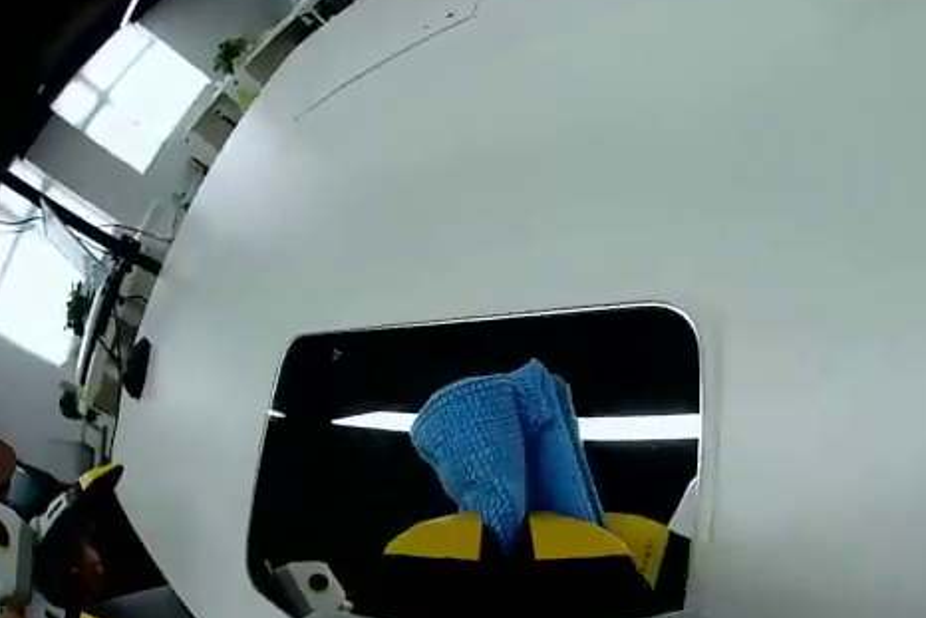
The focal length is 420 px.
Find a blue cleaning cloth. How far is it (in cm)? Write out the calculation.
Position in the image: (497, 438)
Endpoints: (440, 476), (578, 437)
Span in pixels = sqrt((578 - 440)**2 + (476 - 437)**2) = 143 px
Physical span ~ 3.8 cm
Depth = focal length * physical span / span in pixels = 420 * 3.8 / 143 = 11.2 cm
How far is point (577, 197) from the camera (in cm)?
17.5
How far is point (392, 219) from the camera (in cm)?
24.0
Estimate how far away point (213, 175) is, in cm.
68.4
